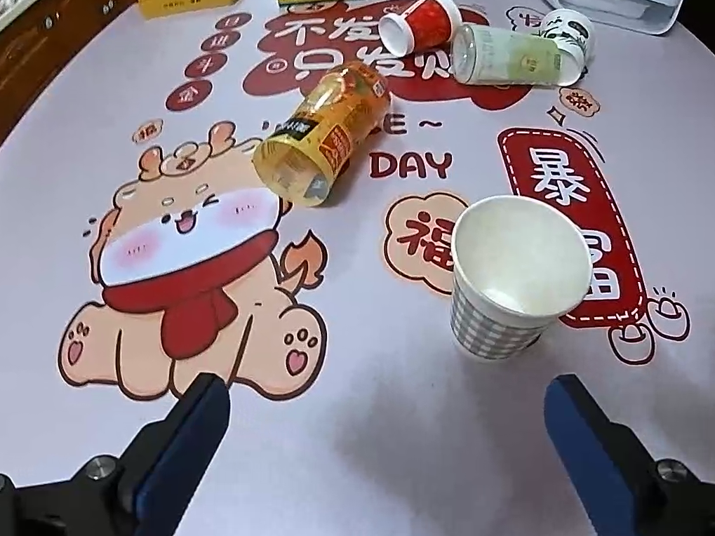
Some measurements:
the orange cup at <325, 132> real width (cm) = 6
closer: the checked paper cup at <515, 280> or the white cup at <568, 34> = checked paper cup
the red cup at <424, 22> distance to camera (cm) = 42
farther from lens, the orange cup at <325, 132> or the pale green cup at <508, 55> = pale green cup
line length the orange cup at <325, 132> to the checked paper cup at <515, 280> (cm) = 17
